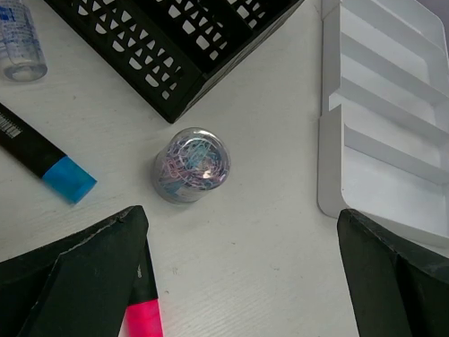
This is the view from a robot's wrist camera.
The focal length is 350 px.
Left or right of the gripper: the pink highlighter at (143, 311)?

Left.

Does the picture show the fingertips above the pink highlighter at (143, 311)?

Yes.

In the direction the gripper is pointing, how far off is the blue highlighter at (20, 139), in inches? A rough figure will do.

~4 in.

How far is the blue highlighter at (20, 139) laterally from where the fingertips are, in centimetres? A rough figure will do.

Left by 18 cm.

